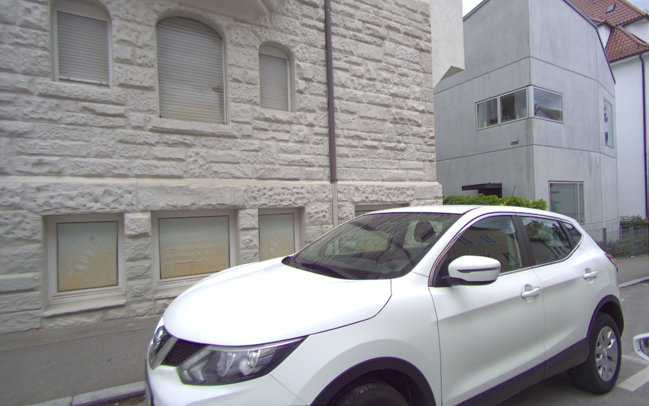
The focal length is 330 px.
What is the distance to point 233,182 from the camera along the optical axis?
5.15 metres

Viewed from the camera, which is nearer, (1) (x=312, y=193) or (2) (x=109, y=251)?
(2) (x=109, y=251)

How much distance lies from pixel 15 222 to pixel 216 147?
250 centimetres

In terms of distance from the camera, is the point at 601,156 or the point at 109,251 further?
the point at 601,156

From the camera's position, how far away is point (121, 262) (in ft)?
14.9

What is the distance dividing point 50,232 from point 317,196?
3.76m

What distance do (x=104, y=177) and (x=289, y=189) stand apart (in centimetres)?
259

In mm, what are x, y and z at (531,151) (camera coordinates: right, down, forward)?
(7338, -1862, 11946)

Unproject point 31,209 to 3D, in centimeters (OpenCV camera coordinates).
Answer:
(-346, 5, 389)

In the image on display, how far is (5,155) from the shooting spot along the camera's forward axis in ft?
12.6

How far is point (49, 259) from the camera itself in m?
4.16

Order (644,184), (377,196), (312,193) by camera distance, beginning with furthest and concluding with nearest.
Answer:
(644,184)
(377,196)
(312,193)

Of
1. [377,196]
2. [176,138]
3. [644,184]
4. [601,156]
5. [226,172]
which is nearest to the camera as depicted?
[176,138]

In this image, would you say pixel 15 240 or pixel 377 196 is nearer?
pixel 15 240

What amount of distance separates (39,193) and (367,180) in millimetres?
4933

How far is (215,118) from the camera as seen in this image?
17.2 feet

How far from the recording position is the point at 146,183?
15.0ft

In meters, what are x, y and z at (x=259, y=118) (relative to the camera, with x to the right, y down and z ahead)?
(-1.09, -1.35, 5.41)

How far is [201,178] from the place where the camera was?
16.1 ft

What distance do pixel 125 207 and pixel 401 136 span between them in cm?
516

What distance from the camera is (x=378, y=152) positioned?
6640 millimetres

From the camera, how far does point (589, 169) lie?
46.6 feet

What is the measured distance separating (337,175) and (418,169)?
209 centimetres
